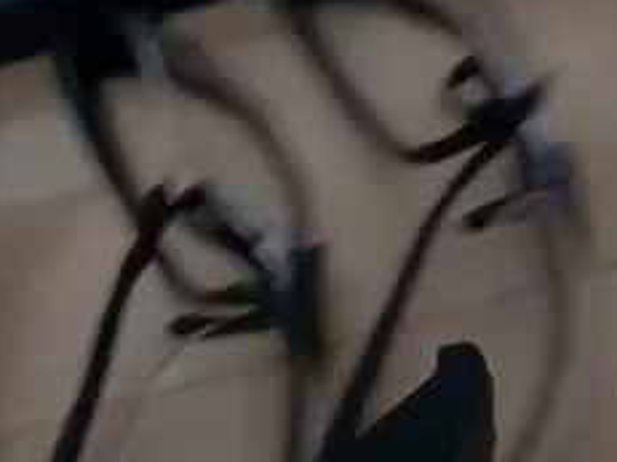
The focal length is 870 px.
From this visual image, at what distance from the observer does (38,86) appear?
0.23m

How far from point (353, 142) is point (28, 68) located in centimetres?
8.5

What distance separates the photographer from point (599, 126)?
19.1 cm

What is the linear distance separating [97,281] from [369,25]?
3.47 inches

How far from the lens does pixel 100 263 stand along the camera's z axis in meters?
0.21

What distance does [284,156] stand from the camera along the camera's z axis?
0.21 meters

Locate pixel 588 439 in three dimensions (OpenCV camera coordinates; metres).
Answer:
(0.055, 0.041, 0.163)

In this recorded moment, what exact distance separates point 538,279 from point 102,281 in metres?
0.10

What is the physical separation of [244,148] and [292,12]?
0.130 ft

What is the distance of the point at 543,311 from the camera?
176mm

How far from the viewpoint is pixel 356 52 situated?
8.51 inches

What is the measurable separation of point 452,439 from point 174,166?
0.472 feet

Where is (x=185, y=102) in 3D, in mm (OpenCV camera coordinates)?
(-28, -31, 220)

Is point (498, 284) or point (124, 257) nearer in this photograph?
point (498, 284)

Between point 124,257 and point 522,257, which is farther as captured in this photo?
point 124,257

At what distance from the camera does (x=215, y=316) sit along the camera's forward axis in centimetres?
19.2

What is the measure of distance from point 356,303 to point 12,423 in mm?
75

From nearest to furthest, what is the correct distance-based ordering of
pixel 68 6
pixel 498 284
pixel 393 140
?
pixel 498 284 < pixel 393 140 < pixel 68 6

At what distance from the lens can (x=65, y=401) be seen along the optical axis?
0.637ft

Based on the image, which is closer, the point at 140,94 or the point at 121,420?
the point at 121,420

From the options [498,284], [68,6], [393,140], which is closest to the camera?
[498,284]

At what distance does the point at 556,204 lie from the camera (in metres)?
0.18

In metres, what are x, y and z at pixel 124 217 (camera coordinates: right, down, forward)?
(-0.040, -0.003, 0.209)
